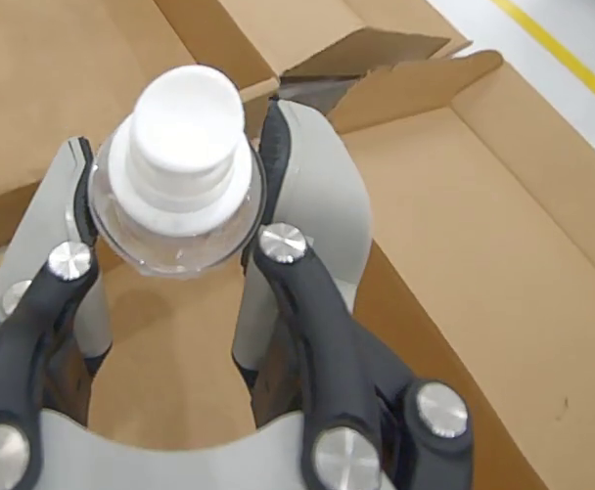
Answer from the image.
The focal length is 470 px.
(1) quick q: the point at 389,274 under 10 cm from the cam?
Solution: no
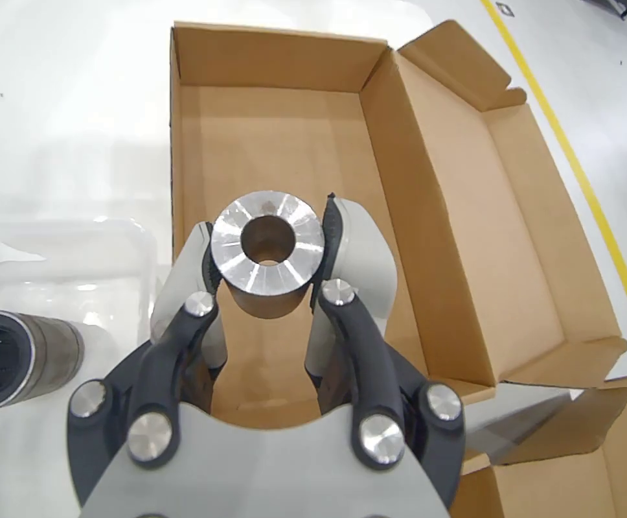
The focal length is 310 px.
(2) quick q: the point at 135,165 under 20 cm from the cam?
Solution: no
